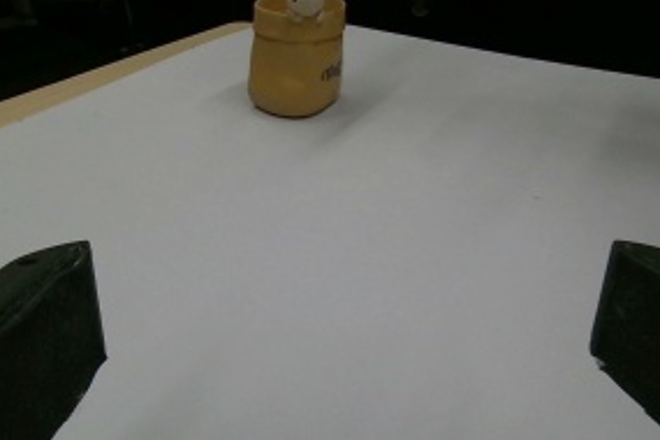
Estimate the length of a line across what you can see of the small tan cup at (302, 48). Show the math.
Real size ≈ 6.9 cm
Edge pixels: (253, 45), (340, 51)
Size in the image = sqrt((340 - 253)^2 + (51 - 45)^2) = 87 px
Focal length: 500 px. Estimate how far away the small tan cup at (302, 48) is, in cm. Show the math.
Depth = focal length * real size / size in the image = 500 * 6.9 / 87 = 39.7 cm
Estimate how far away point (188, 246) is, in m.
0.278
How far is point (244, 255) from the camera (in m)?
0.273
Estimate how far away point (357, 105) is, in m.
0.434
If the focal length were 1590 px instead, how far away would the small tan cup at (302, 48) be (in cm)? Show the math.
Depth = focal length * real size / size in the image = 1590 * 6.9 / 87 = 126.1 cm
